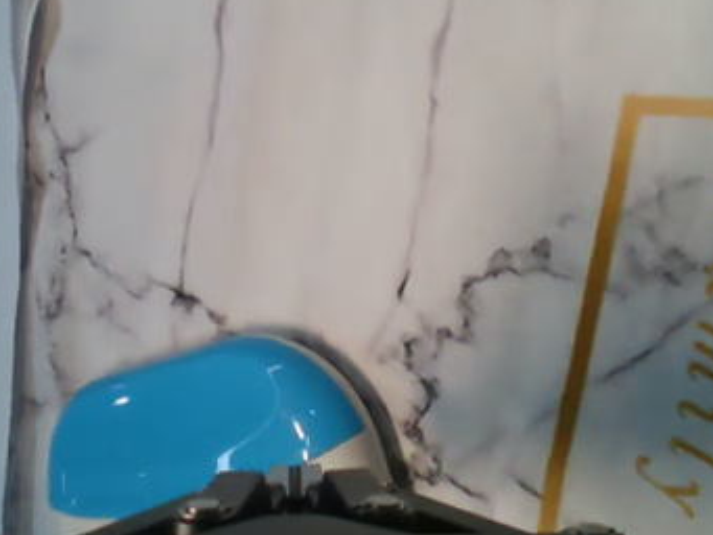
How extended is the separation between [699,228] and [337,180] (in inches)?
4.59

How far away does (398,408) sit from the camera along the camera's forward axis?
1.063ft

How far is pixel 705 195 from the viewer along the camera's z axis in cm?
26.2

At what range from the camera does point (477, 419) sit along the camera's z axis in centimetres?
30.9

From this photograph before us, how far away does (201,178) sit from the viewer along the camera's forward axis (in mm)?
351

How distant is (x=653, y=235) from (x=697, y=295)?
20mm

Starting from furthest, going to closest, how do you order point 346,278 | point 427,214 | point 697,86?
1. point 346,278
2. point 427,214
3. point 697,86

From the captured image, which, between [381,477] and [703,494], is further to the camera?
[381,477]

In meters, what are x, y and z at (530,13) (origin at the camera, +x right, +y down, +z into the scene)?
(0.051, -0.075, 0.278)

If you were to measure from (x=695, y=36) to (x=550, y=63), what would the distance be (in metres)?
0.040

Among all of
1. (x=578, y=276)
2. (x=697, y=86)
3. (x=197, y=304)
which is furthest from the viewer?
(x=197, y=304)

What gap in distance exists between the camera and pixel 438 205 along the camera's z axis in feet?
0.995

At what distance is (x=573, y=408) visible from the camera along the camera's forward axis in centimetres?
29.2

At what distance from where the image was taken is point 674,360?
0.899 feet

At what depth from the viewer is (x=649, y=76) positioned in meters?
0.264

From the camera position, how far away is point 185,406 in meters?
0.342

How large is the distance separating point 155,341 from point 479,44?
178 mm

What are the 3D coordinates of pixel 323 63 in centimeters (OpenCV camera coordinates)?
(-1.1, -6.9, 31.6)

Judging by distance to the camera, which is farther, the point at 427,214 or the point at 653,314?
the point at 427,214

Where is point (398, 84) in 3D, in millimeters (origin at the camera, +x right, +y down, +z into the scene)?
(13, -59, 303)

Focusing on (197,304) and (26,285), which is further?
(26,285)

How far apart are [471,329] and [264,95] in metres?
0.109

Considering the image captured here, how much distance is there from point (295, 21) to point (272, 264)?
8.6 centimetres
